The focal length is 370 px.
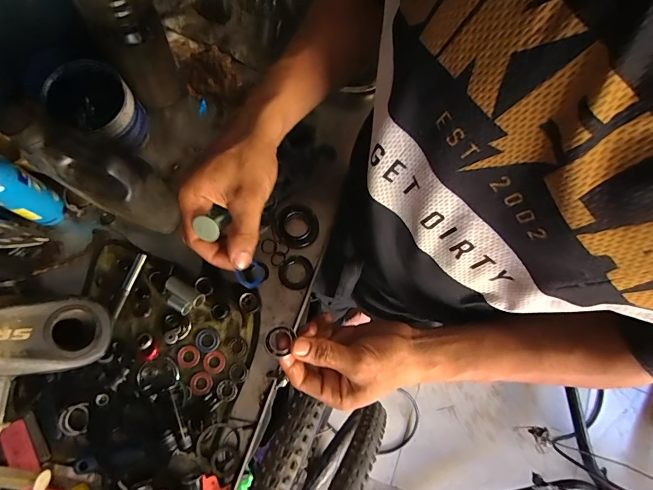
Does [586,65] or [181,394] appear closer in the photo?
[586,65]

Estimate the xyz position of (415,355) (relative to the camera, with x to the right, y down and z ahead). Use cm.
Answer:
(8.2, 10.2, 34.6)

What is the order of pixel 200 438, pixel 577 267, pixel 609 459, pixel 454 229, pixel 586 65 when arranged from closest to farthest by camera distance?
pixel 586 65 < pixel 577 267 < pixel 454 229 < pixel 200 438 < pixel 609 459

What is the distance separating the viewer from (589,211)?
20.2 cm

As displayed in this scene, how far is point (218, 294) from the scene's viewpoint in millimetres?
507

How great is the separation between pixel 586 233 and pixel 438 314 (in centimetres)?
22.2

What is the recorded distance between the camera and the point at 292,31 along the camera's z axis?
2.040 ft

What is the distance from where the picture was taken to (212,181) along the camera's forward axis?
306 millimetres

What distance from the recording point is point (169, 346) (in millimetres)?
494

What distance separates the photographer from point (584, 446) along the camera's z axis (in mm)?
1258

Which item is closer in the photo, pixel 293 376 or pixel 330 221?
pixel 293 376

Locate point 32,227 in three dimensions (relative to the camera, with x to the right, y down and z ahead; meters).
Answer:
(-0.398, -0.023, 0.506)

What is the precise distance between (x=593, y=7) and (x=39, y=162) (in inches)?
18.09

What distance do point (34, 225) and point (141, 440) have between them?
1.046 feet

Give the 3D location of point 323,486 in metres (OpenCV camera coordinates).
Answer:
(-0.008, 0.726, 1.122)

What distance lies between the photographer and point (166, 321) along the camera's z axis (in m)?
0.498

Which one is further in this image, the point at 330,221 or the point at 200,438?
the point at 330,221

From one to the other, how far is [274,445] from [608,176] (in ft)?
2.156

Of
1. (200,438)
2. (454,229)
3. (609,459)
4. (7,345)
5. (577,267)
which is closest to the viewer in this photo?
(7,345)

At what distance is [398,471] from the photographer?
1.274 meters

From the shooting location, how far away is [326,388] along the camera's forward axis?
350 millimetres

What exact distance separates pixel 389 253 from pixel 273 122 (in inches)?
6.85

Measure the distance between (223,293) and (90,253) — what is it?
195 mm
